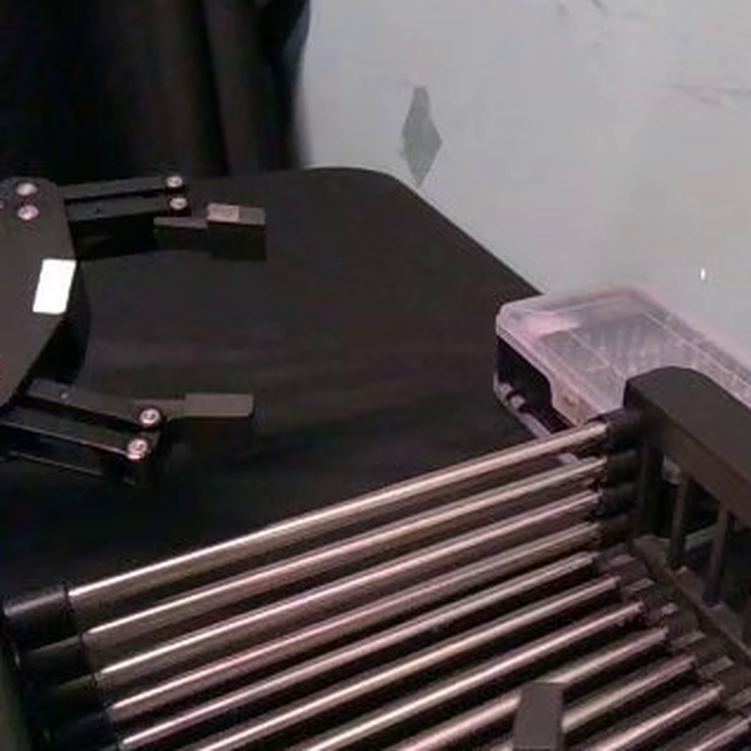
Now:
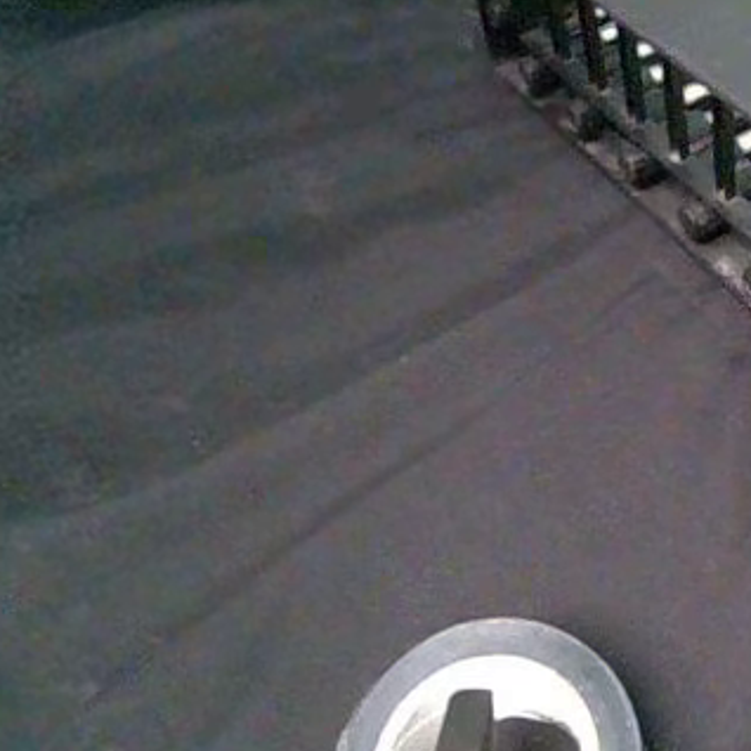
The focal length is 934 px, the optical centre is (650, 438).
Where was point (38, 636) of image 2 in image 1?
out of view
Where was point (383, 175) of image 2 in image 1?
out of view
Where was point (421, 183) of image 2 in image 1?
out of view
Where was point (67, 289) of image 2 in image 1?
out of view
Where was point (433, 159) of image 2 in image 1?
out of view
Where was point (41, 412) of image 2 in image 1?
out of view
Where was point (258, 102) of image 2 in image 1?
out of view
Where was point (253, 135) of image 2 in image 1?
out of view
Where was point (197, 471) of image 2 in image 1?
out of view
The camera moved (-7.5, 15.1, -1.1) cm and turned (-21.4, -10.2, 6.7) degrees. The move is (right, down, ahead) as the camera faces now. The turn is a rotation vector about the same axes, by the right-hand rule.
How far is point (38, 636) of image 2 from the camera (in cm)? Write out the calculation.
Match in image 1: out of view, so can't triangulate
Estimated depth ≈ 22.8 cm
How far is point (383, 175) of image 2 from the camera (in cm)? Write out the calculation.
Match in image 1: out of view, so can't triangulate
Estimated depth ≈ 31.8 cm
